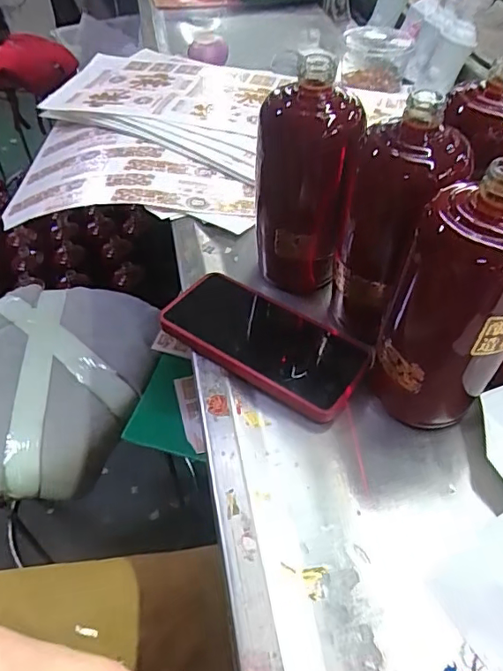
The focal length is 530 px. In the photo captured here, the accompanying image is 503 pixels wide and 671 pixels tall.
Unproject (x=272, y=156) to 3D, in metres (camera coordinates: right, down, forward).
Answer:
(0.017, -0.147, 0.439)

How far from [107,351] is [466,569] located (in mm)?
577

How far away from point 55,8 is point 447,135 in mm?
2584

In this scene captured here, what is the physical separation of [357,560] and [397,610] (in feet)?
0.11

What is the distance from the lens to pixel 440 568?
12.81 inches

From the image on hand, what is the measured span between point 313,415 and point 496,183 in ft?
0.65

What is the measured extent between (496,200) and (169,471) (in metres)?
0.98

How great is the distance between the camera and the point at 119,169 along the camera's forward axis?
2.092ft

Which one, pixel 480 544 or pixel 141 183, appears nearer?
pixel 480 544

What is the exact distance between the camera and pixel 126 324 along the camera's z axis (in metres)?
0.81

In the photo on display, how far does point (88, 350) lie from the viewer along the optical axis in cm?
77.9

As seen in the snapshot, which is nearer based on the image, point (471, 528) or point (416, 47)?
point (471, 528)

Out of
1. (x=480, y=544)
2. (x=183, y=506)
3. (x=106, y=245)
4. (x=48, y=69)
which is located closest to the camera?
(x=480, y=544)

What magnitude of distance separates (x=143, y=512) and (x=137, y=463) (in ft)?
0.35

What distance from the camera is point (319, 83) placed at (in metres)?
0.40

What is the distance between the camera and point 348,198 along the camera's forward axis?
414 mm

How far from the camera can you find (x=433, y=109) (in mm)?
343

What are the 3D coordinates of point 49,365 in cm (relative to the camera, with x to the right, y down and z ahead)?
(-28.7, 4.3, 75.7)

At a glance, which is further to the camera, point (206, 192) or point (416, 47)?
point (416, 47)

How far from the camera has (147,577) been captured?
455 millimetres

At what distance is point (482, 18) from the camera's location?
3.369ft

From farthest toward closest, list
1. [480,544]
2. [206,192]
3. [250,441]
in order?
[206,192] → [250,441] → [480,544]

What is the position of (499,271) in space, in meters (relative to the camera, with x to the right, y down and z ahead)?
(0.138, -0.036, 0.298)
